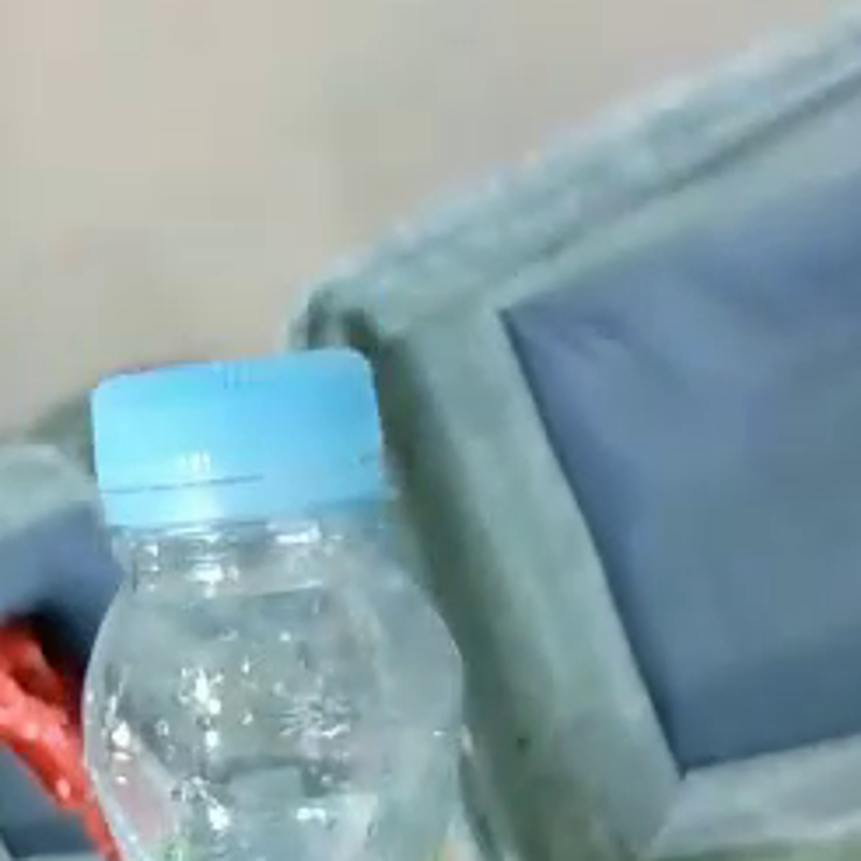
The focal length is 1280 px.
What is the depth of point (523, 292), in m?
0.36
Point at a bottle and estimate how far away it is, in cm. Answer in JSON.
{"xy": [278, 670], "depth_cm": 11.6}
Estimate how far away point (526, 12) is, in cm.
33.7
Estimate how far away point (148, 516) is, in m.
0.12
